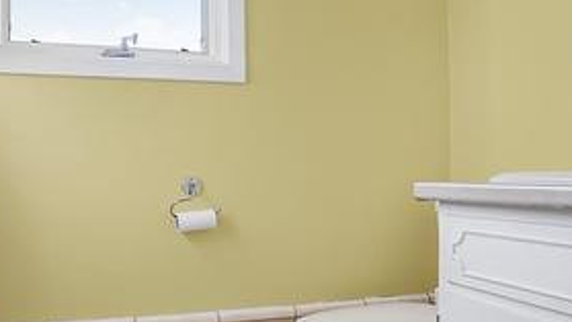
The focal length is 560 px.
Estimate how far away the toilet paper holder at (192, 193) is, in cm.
180.5
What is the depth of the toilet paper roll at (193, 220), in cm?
175.9
